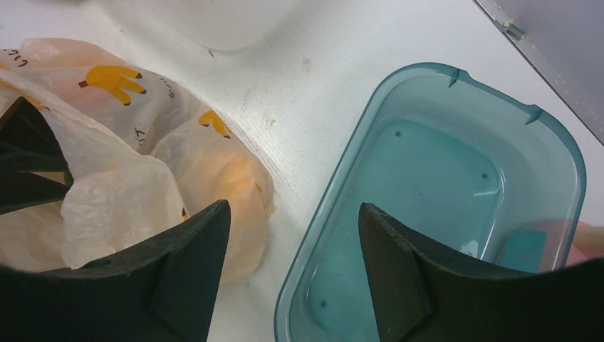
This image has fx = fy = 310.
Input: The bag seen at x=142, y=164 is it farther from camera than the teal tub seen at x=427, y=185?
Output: no
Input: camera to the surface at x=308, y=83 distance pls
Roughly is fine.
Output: The surface at x=308, y=83 lies at roughly 416 mm from the camera.
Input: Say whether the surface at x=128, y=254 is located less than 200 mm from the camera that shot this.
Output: yes
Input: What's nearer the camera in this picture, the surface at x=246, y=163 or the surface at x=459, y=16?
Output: Weighing the surface at x=246, y=163 against the surface at x=459, y=16 for camera distance, the nearer is the surface at x=246, y=163.
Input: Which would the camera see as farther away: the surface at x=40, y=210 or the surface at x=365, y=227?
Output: Out of the surface at x=40, y=210 and the surface at x=365, y=227, the one further from the camera is the surface at x=40, y=210.
